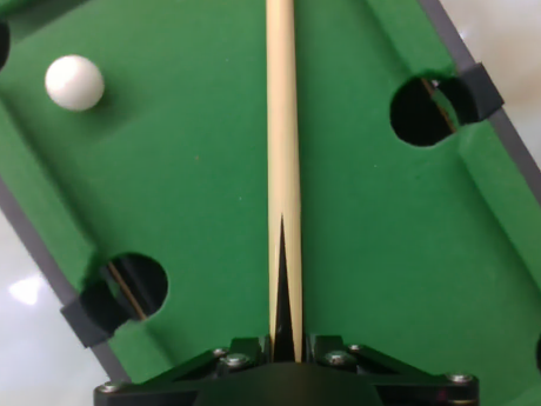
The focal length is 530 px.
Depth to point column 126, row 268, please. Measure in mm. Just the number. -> 286
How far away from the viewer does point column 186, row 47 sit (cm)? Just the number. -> 26.8
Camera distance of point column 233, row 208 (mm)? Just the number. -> 272
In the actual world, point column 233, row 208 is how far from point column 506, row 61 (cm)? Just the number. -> 18.8
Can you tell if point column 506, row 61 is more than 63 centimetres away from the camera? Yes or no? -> no
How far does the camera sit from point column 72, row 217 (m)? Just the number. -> 0.262
